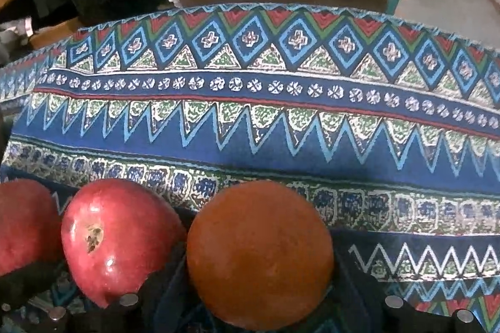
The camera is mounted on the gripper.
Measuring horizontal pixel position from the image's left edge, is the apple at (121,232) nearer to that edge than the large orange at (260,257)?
yes
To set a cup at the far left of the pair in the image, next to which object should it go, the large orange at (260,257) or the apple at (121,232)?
the apple
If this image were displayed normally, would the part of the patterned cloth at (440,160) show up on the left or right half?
right
